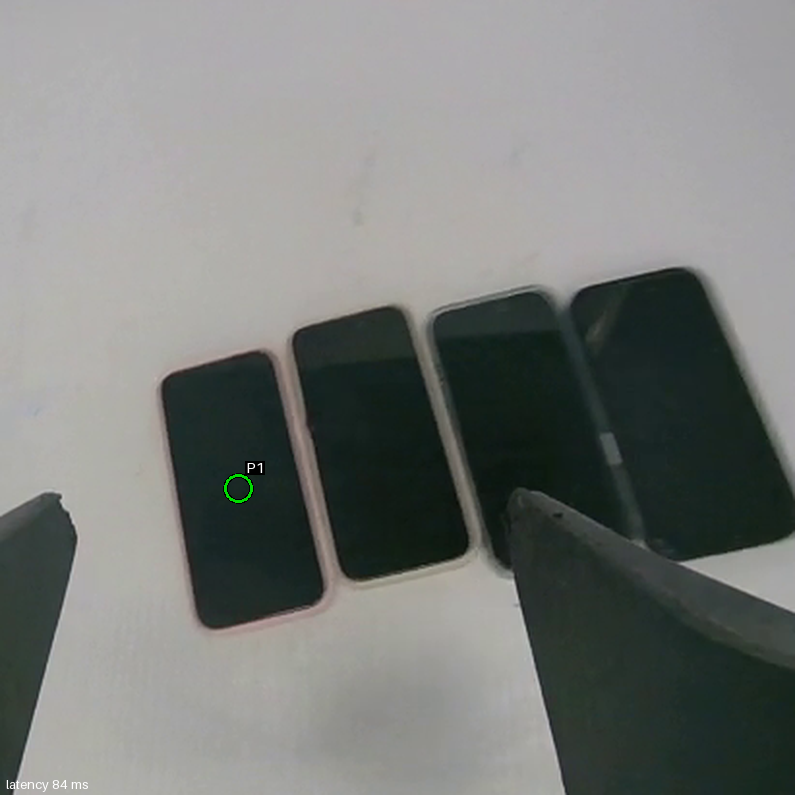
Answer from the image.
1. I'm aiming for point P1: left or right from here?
left
